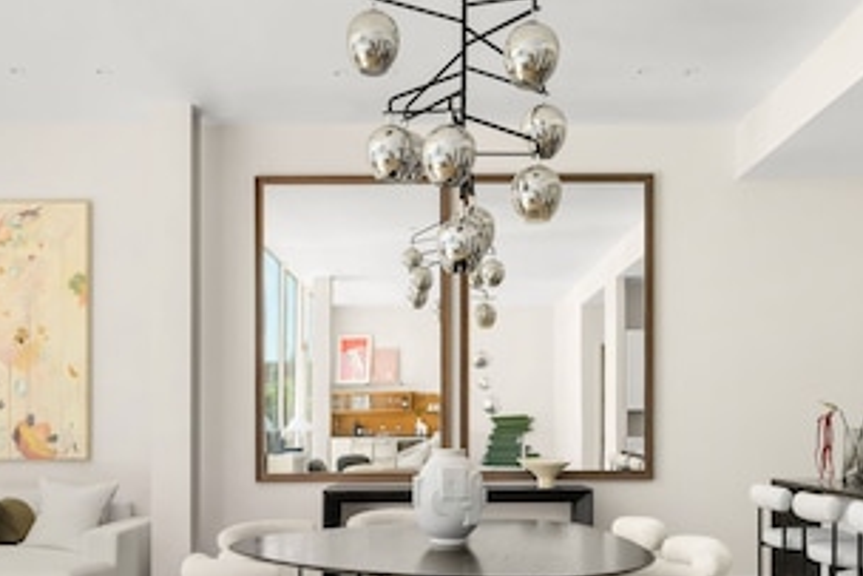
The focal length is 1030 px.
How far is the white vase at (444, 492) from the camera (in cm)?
377.9
